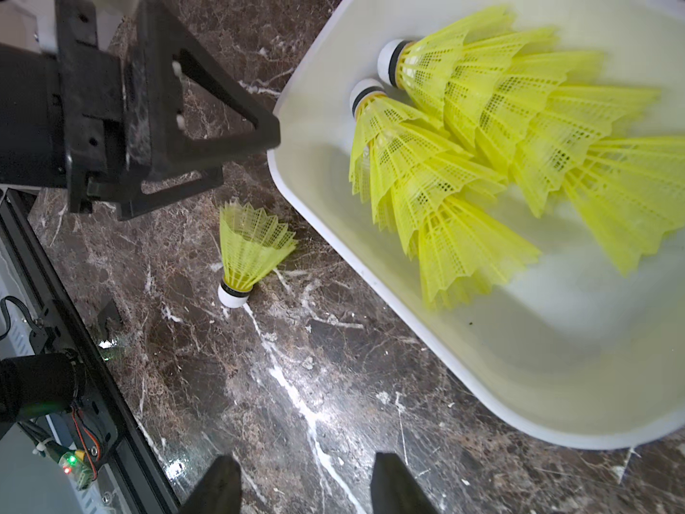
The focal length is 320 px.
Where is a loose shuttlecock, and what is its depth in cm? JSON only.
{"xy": [251, 250], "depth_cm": 26.8}
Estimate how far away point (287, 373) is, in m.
0.268
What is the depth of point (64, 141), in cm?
14.5
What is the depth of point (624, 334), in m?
0.177
